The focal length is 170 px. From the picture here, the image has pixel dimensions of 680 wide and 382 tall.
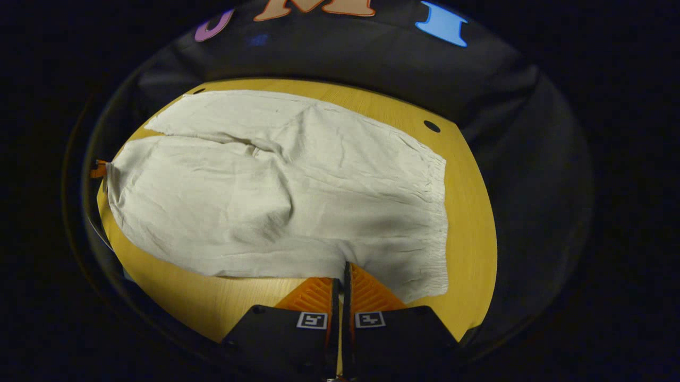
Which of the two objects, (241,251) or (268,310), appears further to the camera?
(241,251)

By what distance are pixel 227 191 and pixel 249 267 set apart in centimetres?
10.7

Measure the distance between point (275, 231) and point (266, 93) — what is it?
0.371 m

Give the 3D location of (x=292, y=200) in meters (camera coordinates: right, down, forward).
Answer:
(-0.054, 0.007, 0.186)

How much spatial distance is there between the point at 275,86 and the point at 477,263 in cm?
63.7

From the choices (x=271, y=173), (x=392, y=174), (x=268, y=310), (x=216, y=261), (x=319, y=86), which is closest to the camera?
(x=268, y=310)

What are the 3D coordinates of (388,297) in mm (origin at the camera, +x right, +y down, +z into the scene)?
(31, 76, 89)

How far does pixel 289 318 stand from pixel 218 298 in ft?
0.438

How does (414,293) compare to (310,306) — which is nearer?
(310,306)

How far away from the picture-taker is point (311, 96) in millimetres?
334

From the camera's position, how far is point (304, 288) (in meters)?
0.104

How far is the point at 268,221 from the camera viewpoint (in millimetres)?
163

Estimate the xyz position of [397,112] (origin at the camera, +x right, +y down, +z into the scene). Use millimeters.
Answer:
(140, -233, 360)

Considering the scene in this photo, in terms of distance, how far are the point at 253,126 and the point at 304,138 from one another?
0.328 ft

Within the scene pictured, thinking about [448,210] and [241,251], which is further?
[448,210]

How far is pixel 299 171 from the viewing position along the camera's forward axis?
210mm

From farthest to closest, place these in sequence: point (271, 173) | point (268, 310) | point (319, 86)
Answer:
point (319, 86)
point (271, 173)
point (268, 310)

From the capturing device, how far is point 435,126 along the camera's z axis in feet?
1.229

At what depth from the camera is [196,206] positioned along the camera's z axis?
0.153 meters

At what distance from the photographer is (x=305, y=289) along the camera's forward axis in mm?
102

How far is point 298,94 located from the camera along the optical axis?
335 mm

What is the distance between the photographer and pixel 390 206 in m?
0.209

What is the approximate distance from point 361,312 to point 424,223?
0.539ft
